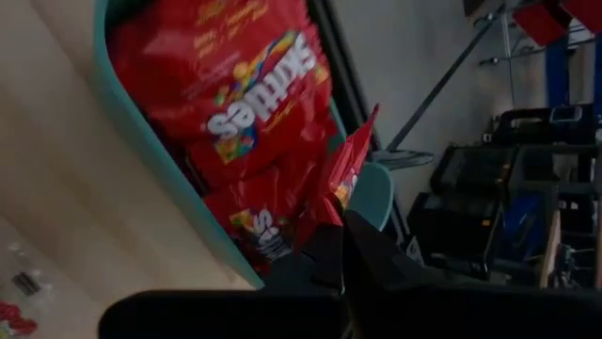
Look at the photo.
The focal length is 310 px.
1. camera to the shiny red candy packet at x=347, y=168 distance pls
Use mm. Leave out the unit.
115
2. Is pixel x=23, y=220 nearer than 300 millimeters to the camera or not?
Yes.
3. Which one is closer to the lens, pixel x=346, y=82 or pixel x=573, y=61, in this image?
pixel x=346, y=82
4. Quick one: depth of pixel x=491, y=103, in mm? Leave out the unit.
3446
5. What distance separates the shiny red candy packet at x=347, y=168 from pixel x=312, y=268, in mm? Leave out the unit.
57
6. Pixel x=312, y=268 — depth, in mm? Leave out the unit.
65
7. Depth reading at pixel x=199, y=150, in mm? Leave out the unit.
118
